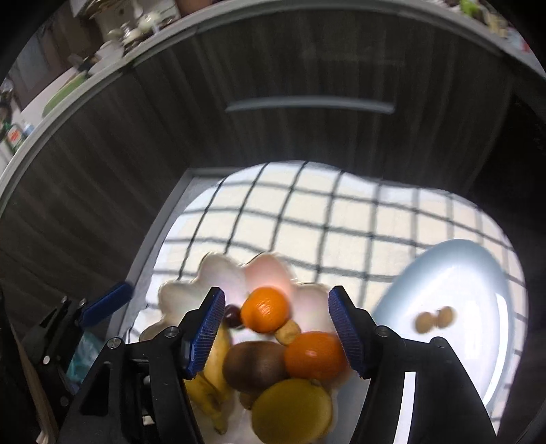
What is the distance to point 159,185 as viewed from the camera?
895 millimetres

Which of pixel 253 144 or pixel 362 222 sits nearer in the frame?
pixel 362 222

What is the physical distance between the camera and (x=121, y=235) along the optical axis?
72.0 centimetres

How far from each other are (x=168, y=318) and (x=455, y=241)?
0.339 meters

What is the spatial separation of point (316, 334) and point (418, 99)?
0.689 meters

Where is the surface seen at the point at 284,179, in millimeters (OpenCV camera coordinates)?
(12, -86, 319)

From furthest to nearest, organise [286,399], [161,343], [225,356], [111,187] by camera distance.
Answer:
[111,187]
[225,356]
[286,399]
[161,343]

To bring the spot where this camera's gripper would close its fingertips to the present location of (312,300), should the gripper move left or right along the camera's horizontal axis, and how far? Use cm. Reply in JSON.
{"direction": "right", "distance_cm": 3.0}

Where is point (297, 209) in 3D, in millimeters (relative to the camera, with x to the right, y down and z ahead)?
(28, -35, 285)

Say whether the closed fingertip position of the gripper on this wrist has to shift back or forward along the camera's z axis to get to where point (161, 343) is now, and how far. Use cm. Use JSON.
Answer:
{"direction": "back", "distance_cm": 6.5}

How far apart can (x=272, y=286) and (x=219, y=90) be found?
0.725 metres

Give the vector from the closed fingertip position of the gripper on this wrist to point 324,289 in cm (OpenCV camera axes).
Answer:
(3.7, 0.7, 3.4)

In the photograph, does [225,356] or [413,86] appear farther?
[413,86]

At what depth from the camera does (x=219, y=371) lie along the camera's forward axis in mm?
167

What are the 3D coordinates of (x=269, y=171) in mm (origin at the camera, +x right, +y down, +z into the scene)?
(-11, -105, 335)

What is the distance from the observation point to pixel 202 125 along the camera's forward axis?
0.765 meters

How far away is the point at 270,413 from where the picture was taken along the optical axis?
0.328ft

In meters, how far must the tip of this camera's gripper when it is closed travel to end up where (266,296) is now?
0.061

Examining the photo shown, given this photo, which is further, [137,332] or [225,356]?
[137,332]

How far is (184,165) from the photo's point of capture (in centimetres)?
103.2

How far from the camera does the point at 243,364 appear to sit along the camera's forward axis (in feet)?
0.485

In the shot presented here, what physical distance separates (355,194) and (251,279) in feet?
0.609

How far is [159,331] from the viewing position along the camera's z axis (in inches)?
6.82

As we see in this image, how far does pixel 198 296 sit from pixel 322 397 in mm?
158

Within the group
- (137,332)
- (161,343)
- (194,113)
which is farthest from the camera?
(194,113)

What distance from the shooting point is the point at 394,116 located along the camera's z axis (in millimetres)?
518

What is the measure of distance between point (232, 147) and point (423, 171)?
808 millimetres
